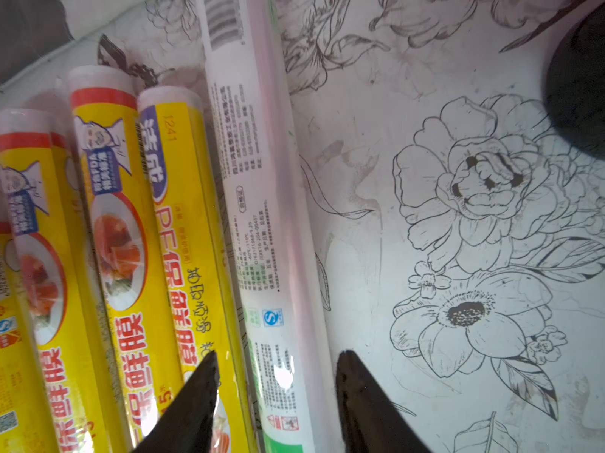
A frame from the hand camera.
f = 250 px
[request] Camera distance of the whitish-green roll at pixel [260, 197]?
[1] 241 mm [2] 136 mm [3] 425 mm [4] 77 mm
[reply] [2] 136 mm
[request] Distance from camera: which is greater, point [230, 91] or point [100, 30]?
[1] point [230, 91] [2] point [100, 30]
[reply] [2] point [100, 30]
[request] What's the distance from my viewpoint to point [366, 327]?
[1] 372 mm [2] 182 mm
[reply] [2] 182 mm
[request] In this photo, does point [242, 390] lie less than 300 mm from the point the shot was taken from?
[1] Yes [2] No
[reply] [1] Yes
